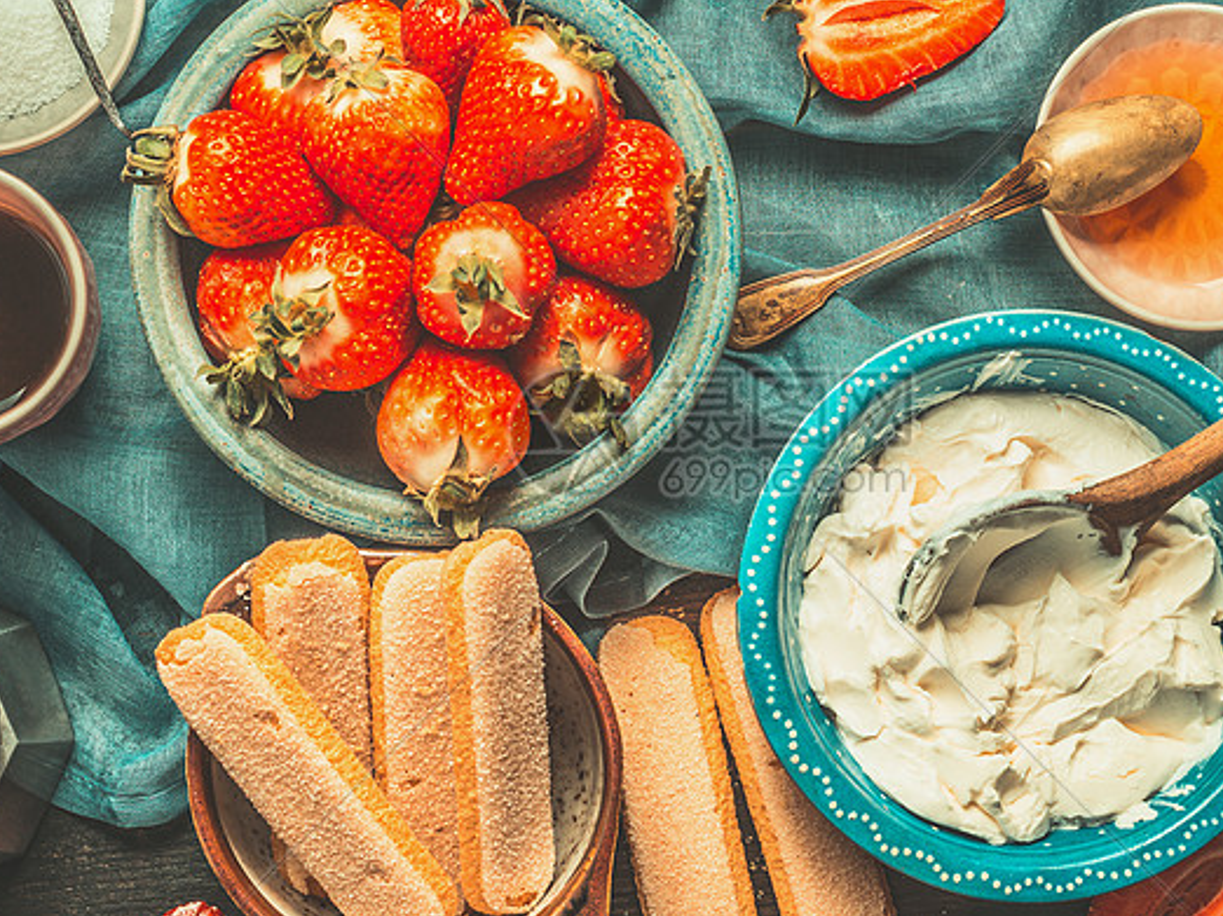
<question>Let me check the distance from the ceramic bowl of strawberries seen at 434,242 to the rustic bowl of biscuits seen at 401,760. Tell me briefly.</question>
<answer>roughly 151 millimetres</answer>
